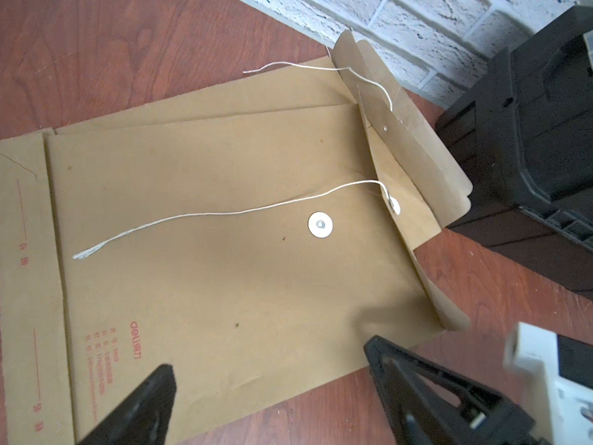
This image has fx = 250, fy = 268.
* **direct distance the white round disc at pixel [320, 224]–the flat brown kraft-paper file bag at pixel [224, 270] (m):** 0.10
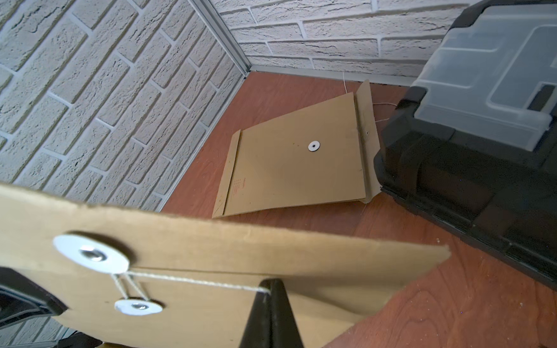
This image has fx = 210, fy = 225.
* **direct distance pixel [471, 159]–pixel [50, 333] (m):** 1.03
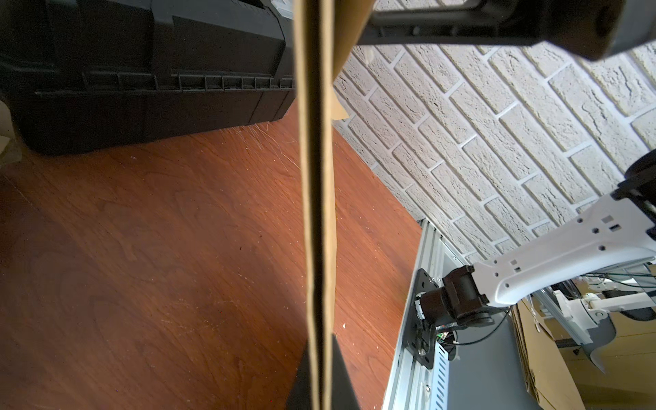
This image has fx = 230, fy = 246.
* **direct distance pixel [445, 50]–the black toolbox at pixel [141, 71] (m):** 0.58
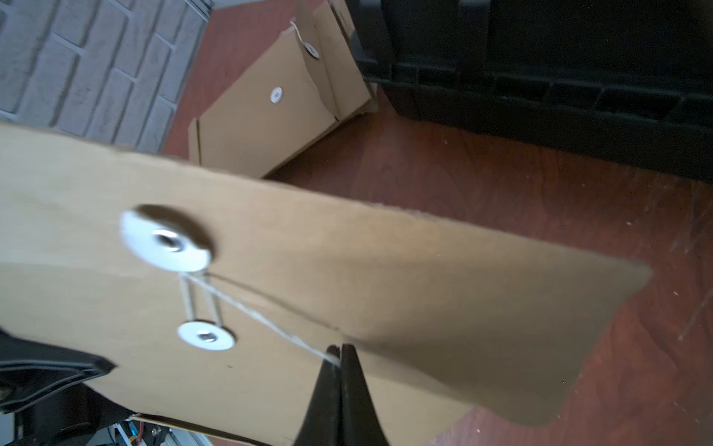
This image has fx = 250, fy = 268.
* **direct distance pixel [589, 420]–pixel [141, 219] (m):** 0.33
